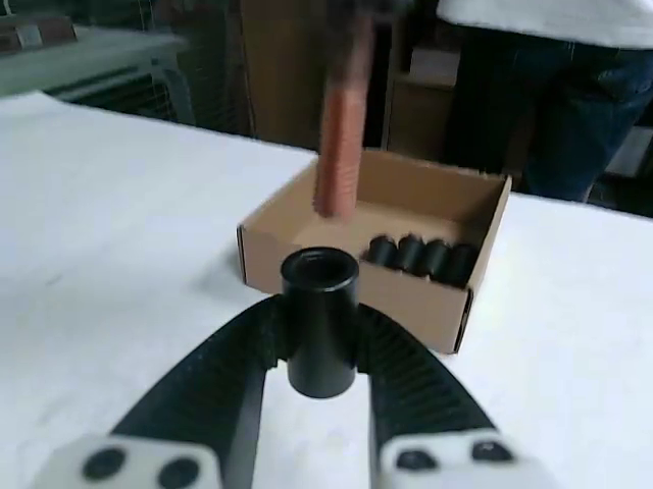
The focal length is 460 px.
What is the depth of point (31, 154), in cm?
51.2
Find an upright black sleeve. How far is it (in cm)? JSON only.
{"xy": [318, 317], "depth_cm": 11.9}
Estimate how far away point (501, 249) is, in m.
0.385
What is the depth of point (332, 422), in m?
0.250
